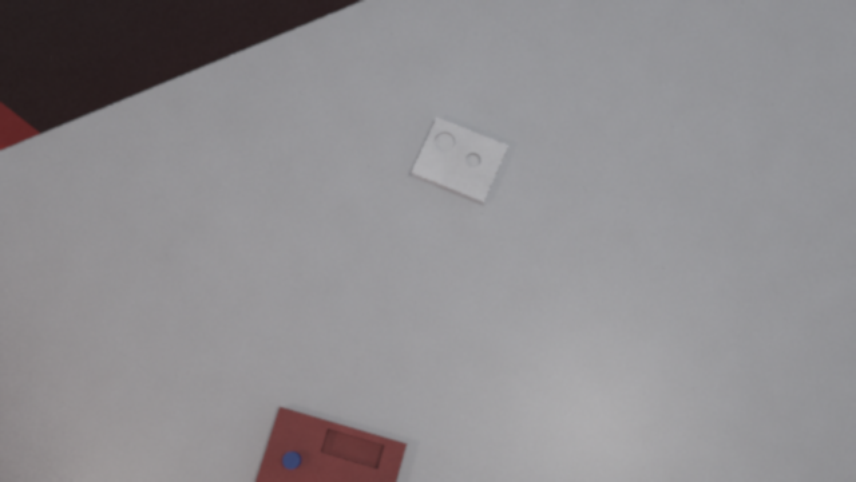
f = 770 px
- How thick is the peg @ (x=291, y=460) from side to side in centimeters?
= 1.2
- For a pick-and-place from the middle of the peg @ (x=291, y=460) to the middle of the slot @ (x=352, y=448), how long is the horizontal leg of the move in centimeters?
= 4.2
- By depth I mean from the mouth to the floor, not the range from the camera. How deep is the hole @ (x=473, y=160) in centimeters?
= 0.5
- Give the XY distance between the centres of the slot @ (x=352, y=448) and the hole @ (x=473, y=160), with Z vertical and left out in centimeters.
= 23.4
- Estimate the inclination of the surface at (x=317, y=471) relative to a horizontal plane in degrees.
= 0
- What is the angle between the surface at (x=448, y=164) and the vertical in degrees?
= 90
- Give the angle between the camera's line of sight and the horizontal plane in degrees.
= 76
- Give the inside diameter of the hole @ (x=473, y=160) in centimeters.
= 1.2
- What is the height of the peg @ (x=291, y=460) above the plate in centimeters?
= 0.9
